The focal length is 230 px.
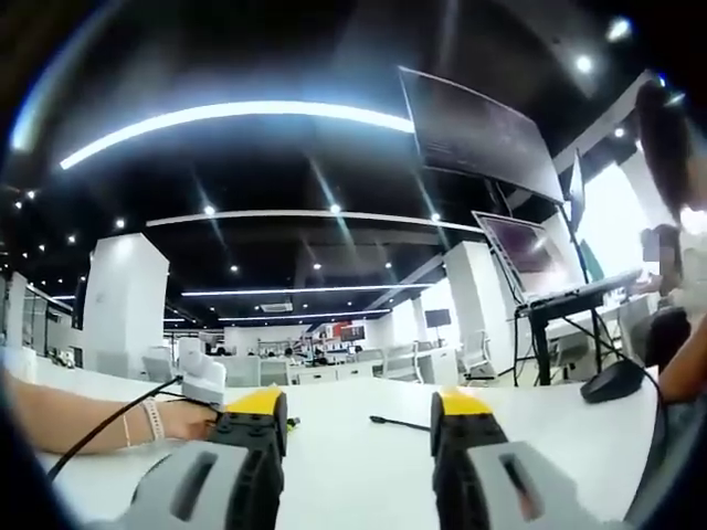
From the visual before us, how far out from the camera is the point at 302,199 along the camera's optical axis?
9.859 ft

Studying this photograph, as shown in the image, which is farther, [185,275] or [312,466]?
[185,275]

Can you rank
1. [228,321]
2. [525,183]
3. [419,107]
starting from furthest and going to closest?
1. [228,321]
2. [525,183]
3. [419,107]

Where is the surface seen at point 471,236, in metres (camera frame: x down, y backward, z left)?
(-0.915, -4.291, -2.341)

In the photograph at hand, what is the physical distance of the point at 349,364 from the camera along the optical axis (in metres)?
2.634

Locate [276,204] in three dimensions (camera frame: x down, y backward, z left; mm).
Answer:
(-1077, -3004, 1120)

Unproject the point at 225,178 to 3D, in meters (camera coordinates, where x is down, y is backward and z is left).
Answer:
(-1.271, -2.328, 1.607)

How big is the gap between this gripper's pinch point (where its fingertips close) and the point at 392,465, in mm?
143

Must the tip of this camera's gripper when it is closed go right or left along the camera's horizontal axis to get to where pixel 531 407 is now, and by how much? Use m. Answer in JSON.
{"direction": "right", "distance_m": 0.224}

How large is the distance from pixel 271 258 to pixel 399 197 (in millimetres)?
2617

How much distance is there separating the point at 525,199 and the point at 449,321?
9.336 feet

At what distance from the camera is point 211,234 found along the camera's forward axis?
3.183 m

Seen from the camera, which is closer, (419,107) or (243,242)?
(419,107)

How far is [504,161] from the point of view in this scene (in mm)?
464

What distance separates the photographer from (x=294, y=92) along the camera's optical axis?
1.524m

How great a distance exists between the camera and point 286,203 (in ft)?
9.943

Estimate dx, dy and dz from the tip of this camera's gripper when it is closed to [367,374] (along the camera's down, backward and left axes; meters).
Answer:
(0.958, -2.254, -0.104)

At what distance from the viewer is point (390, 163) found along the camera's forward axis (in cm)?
260.2

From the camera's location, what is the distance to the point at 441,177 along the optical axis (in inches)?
111.99

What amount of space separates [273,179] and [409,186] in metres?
1.825

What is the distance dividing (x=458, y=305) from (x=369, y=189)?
107.77 inches

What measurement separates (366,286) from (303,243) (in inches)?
84.26

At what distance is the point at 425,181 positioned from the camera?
2931 mm

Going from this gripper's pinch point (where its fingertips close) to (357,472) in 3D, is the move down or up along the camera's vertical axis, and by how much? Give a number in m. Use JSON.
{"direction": "down", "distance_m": 0.134}

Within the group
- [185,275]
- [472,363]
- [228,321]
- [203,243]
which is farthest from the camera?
[228,321]

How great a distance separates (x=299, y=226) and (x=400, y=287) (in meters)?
3.214

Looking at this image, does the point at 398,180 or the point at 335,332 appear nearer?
the point at 398,180
